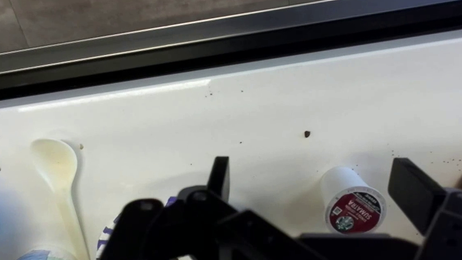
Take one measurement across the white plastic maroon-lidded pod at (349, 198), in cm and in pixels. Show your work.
True size ≈ 4.4 cm
Opposite edges: (324, 202), (382, 195)
Size in the image = √((382 - 324)² + (202 - 195)²) = 58 px
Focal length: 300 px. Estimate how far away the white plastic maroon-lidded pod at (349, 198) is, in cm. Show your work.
Distance from the camera = focal length · true size / size in the image = 300 · 4.4 / 58 = 22.8 cm
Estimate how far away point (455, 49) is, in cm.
23.2
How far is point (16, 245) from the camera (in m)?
0.30
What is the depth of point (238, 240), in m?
0.09
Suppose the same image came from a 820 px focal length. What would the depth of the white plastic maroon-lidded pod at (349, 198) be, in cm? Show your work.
Distance from the camera = focal length · true size / size in the image = 820 · 4.4 / 58 = 62.2 cm
